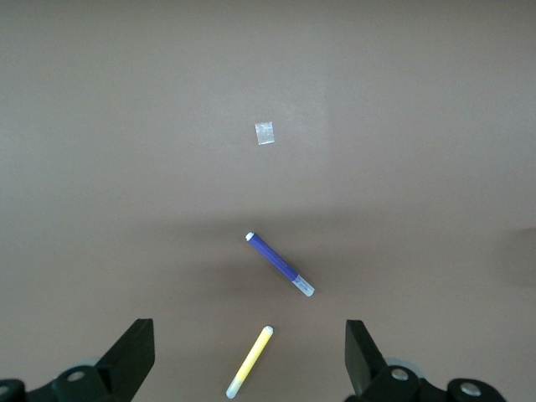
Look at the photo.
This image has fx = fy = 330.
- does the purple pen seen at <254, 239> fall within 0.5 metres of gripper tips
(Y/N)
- Y.
